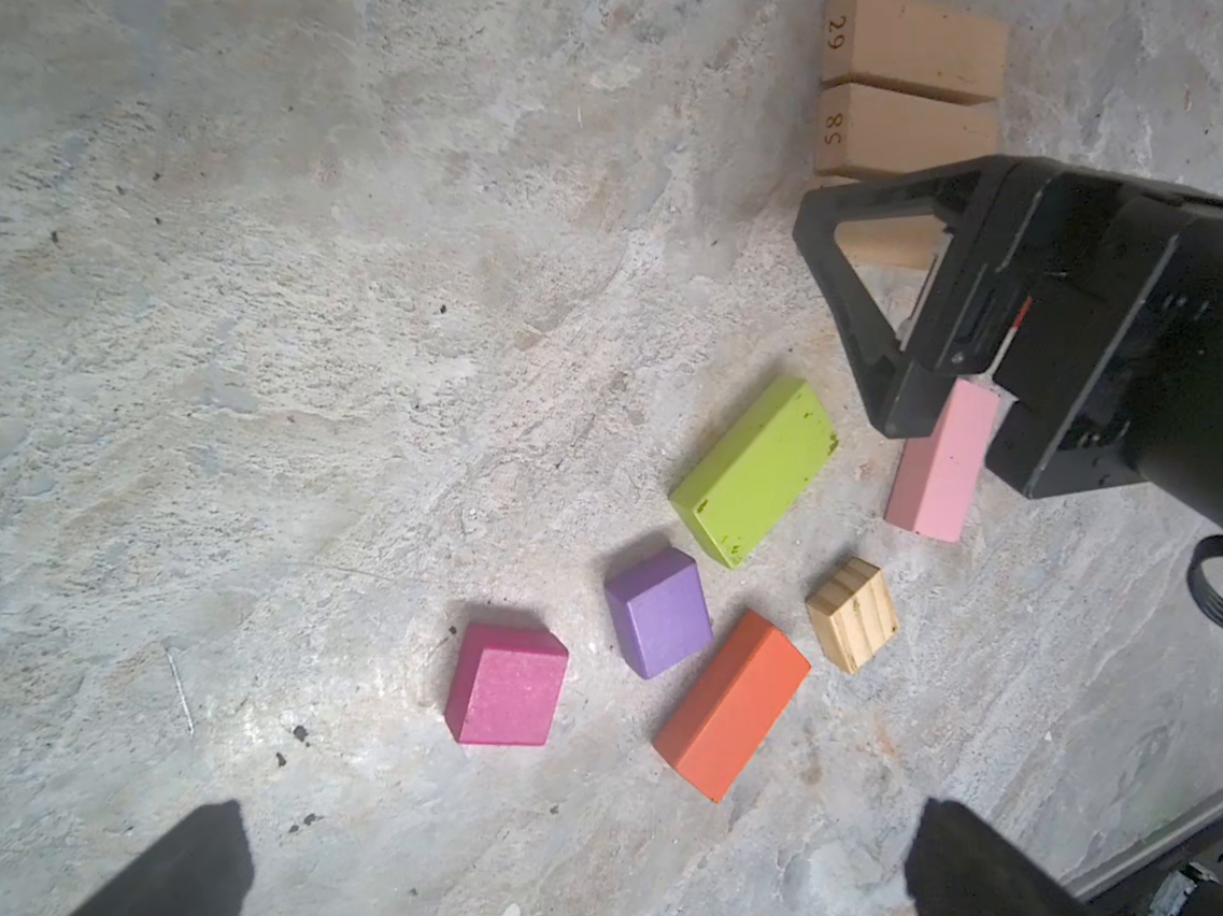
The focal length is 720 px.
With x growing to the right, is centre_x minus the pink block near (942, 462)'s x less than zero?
yes
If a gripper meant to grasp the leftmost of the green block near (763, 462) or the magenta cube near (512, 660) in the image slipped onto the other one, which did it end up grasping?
the green block
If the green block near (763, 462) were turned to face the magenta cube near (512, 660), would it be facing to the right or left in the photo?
left
